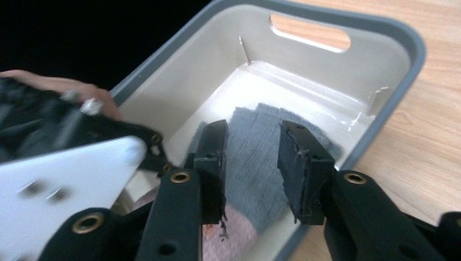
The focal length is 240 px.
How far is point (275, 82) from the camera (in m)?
0.275
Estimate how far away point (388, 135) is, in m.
0.209
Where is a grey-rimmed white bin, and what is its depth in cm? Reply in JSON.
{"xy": [229, 64], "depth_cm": 29.4}
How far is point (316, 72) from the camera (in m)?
0.242
